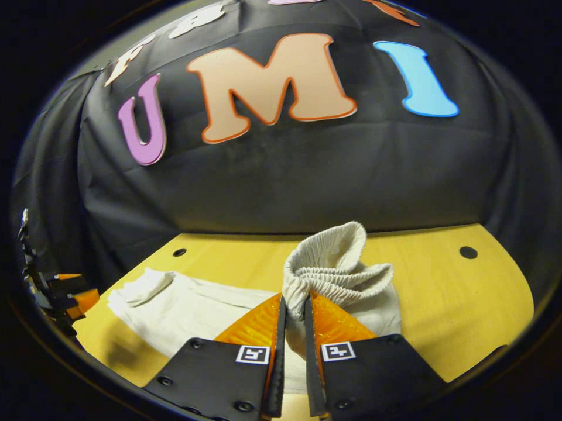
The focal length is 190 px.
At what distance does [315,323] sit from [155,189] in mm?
777

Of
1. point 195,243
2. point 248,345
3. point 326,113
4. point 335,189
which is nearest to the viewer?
point 248,345

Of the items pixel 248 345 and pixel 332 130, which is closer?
pixel 248 345

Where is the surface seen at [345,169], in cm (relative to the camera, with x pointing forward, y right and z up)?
(44.4, 16.2, 11.8)

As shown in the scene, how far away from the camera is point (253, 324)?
90 mm

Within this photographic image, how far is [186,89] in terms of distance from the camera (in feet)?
1.220

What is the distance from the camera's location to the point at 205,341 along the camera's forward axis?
6.3 centimetres

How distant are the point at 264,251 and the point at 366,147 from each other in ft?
1.541

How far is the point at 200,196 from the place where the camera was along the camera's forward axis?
615mm

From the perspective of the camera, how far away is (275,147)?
1.494 ft

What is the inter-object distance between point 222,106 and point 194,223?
0.522m

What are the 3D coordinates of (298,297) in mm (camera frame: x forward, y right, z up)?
(124, 12, -73)

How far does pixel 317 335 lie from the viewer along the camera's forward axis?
0.252ft

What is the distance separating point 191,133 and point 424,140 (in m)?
0.612

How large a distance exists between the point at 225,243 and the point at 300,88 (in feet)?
2.076

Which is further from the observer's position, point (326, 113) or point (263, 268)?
point (263, 268)

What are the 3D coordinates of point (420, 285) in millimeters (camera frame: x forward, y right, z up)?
(339, 347, -214)

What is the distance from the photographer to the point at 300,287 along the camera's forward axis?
0.419 ft

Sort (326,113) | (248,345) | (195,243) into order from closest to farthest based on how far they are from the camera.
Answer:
1. (248,345)
2. (326,113)
3. (195,243)

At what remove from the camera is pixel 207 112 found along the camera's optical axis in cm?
41.3

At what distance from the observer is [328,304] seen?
11.3 cm

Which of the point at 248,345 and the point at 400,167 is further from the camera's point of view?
the point at 400,167

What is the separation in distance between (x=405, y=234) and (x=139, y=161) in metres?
1.028
